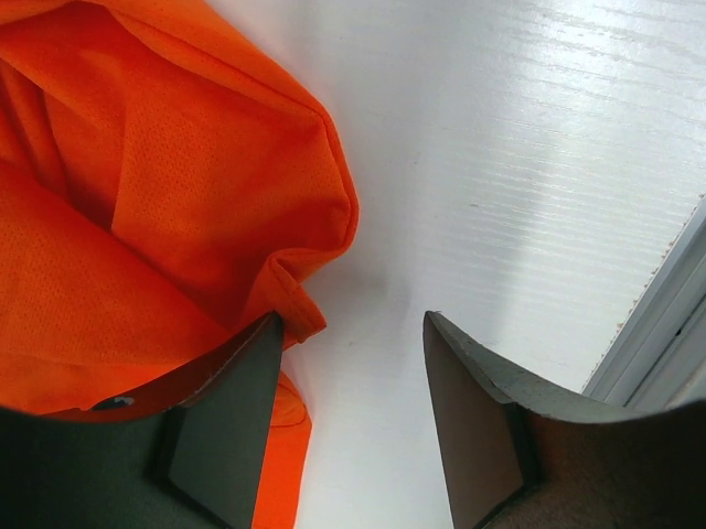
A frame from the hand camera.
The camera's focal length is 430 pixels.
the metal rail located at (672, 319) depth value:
17.0 centimeters
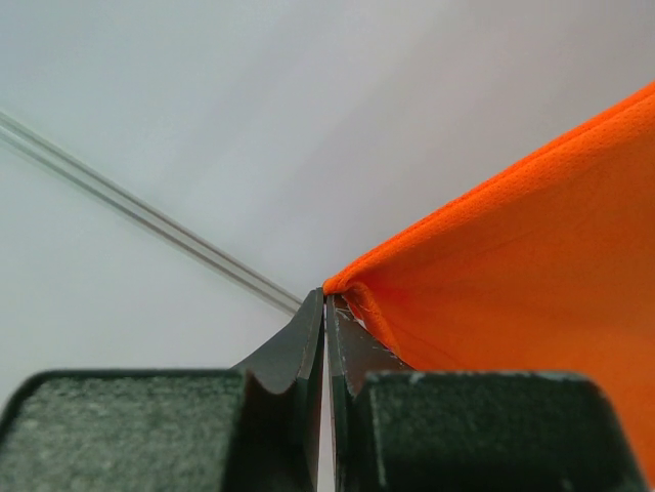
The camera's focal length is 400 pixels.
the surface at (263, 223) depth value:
70.2 centimeters
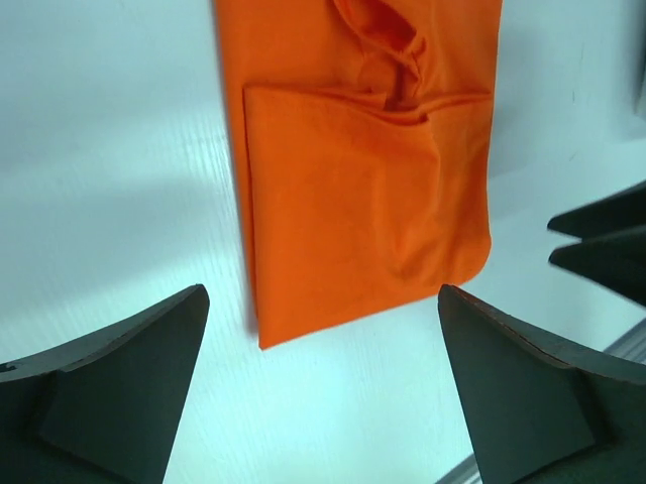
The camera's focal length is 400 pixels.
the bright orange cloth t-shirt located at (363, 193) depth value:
28.7 centimeters
